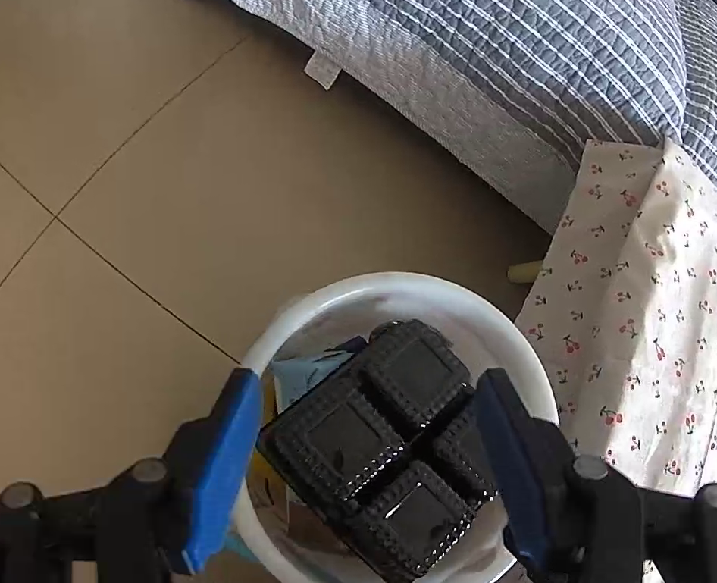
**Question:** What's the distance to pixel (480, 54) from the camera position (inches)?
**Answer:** In camera coordinates, pixel (480, 54) has a depth of 16.9 in.

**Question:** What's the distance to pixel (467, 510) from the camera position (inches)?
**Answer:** In camera coordinates, pixel (467, 510) has a depth of 8.3 in.

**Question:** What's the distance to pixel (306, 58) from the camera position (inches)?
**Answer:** In camera coordinates, pixel (306, 58) has a depth of 25.3 in.

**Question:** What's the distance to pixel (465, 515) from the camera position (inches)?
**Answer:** In camera coordinates, pixel (465, 515) has a depth of 8.2 in.

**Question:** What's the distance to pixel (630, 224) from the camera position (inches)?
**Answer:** In camera coordinates, pixel (630, 224) has a depth of 14.6 in.

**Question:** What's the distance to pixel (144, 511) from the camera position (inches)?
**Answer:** In camera coordinates, pixel (144, 511) has a depth of 2.7 in.

